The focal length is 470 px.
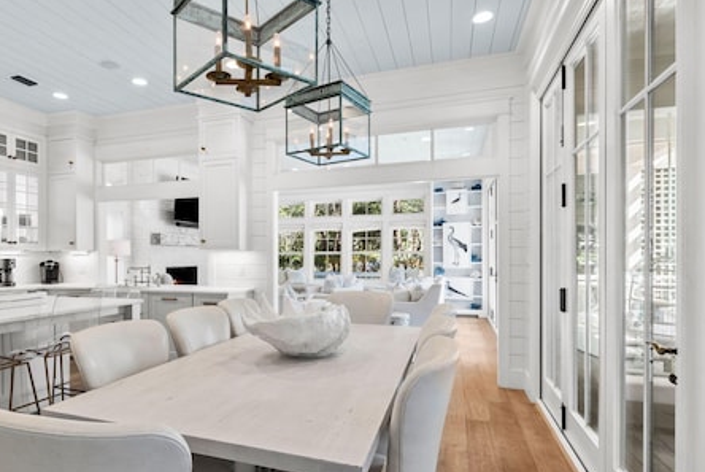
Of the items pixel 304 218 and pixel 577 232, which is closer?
pixel 577 232

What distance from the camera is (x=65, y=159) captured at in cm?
540

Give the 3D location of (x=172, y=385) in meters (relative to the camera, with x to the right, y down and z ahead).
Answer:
(-0.63, 0.52, 1.54)

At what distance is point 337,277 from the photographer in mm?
9680

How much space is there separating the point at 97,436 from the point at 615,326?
2219 mm

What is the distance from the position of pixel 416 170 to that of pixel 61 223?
14.0 feet

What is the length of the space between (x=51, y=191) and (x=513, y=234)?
5280mm

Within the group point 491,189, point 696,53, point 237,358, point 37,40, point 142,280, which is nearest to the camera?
point 696,53

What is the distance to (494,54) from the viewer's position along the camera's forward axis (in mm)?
4437

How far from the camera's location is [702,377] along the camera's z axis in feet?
4.94

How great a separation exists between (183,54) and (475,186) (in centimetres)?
895

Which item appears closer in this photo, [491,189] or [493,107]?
[493,107]

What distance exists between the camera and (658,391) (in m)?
1.90

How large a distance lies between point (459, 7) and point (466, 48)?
75cm

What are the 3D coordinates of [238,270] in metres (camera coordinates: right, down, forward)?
(-1.31, 0.40, 5.18)

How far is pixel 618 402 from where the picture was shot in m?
2.23

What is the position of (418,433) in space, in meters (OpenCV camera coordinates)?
(0.16, 0.51, 1.22)

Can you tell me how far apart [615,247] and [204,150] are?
4072mm

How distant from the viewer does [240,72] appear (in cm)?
181

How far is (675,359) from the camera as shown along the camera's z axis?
1.71 metres

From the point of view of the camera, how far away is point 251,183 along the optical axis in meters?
5.13

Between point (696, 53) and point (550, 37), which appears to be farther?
point (550, 37)

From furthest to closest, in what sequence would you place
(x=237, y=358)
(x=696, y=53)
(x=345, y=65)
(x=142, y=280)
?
1. (x=142, y=280)
2. (x=345, y=65)
3. (x=237, y=358)
4. (x=696, y=53)
